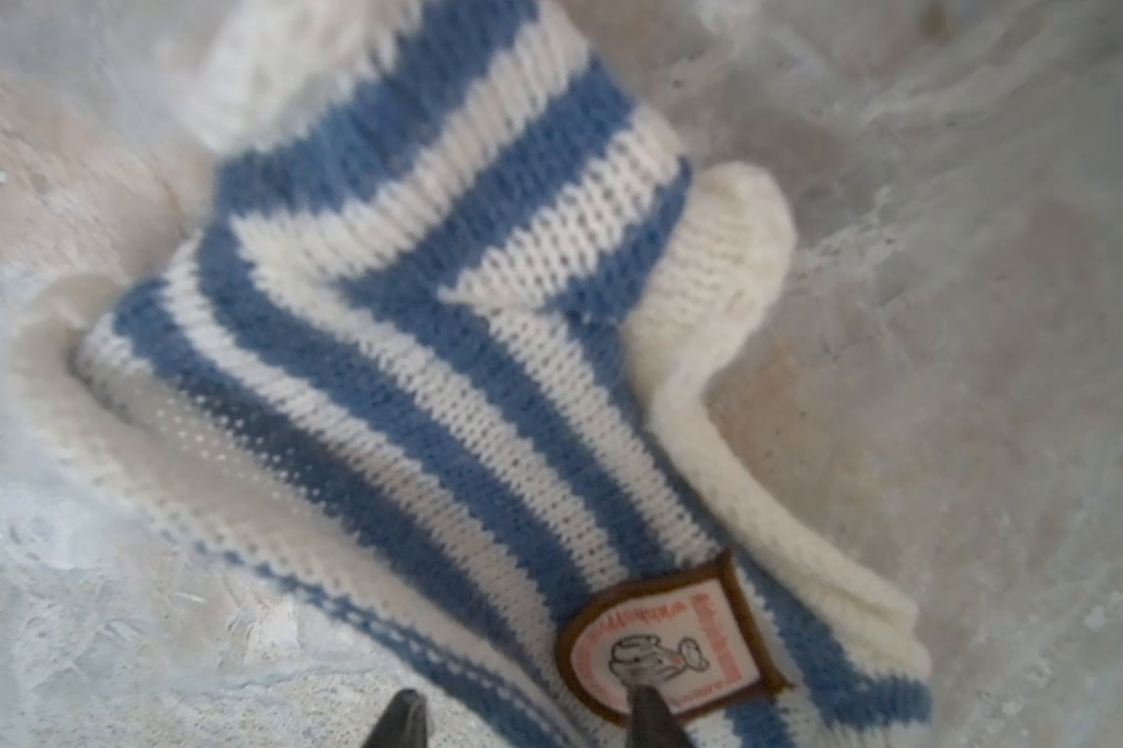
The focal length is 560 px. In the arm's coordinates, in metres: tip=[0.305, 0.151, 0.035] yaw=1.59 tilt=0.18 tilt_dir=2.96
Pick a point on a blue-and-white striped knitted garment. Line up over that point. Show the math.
Blue-and-white striped knitted garment: at (519, 485)
Where the gripper would land: (503, 631)
Offset right in the image ≈ 0.003 m
Offset up in the image ≈ 0.037 m
Image right, in the arm's axes = (cos(yaw), sin(yaw)) = (cos(1.59), sin(1.59)) = (-0.019, 1.000)
Image up, in the arm's axes = (-sin(yaw), cos(yaw)) = (-1.000, -0.019)
Move = offset right * image right + offset up * image up = 0.003 * (-0.019, 1.000) + 0.037 * (-1.000, -0.019) = (-0.037, 0.002) m
New position = tip + move = (0.305, 0.151) + (-0.037, 0.002) = (0.268, 0.153) m
Length of the move = sqrt((-0.037)^2 + 0.002^2) = 0.037 m
Lined up already (within 0.02 m)? 0.037 >= 0.02, so no
